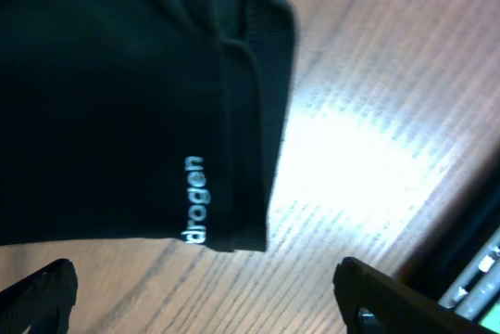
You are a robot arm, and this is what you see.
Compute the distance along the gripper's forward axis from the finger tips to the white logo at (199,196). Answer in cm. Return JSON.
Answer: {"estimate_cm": 3.4}
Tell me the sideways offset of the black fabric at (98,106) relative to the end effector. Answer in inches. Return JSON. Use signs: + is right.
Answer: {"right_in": -1.6}
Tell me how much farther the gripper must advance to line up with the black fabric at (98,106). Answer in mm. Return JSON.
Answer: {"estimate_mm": 45}
